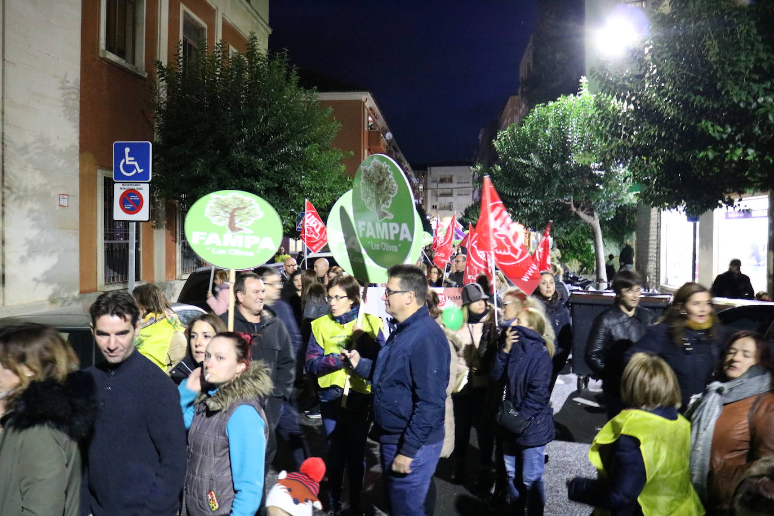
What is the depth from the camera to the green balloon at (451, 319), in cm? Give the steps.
Edges: (452, 304), (452, 331)
True size across the view: about 24.1 cm
Apparent size = 331 - 304 = 27 px
Focal length: about 600 px
Distance from the camera = focal length * true size / apparent size = 600 * 24.1 / 27 = 535.6 cm
